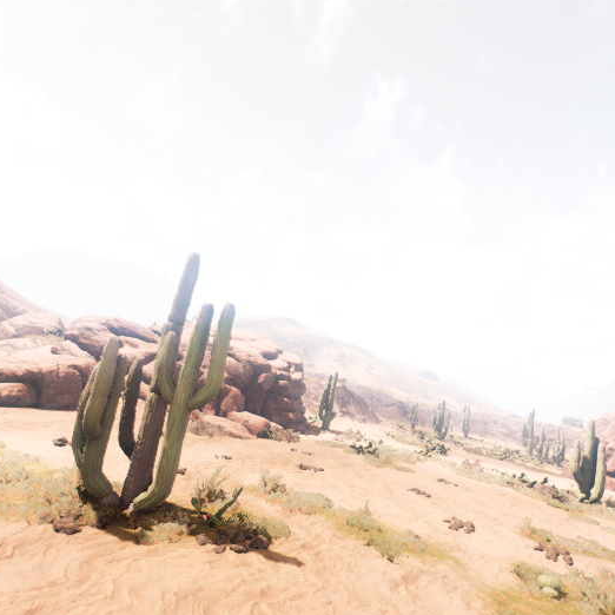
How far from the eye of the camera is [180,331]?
243 inches

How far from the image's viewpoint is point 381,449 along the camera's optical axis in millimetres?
16948

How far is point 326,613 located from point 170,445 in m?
2.84

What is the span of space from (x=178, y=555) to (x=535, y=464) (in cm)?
2944

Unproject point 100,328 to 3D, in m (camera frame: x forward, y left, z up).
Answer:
(17.96, 9.57, -1.06)

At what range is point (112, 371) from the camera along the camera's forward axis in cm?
510

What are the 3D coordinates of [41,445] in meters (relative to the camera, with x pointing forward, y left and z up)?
(7.57, 5.20, -2.76)

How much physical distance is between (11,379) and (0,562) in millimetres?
9530

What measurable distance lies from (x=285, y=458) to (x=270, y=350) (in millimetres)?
10620

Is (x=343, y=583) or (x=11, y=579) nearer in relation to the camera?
(x=11, y=579)

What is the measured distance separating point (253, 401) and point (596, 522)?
12908mm

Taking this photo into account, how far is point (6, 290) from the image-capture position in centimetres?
5932

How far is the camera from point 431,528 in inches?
273

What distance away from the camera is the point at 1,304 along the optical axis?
45613 mm

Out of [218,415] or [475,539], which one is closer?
[475,539]

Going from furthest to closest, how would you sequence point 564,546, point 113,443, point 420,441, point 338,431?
1. point 420,441
2. point 338,431
3. point 113,443
4. point 564,546

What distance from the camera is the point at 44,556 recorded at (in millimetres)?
3763

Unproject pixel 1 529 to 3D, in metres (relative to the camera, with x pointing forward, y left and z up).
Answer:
(4.16, 3.30, -2.42)

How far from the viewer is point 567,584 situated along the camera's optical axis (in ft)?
17.6

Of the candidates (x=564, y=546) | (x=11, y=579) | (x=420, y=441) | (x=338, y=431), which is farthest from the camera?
(x=420, y=441)

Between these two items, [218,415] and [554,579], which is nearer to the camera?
[554,579]

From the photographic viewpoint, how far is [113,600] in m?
3.28

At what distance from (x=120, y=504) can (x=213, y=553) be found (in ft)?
5.68
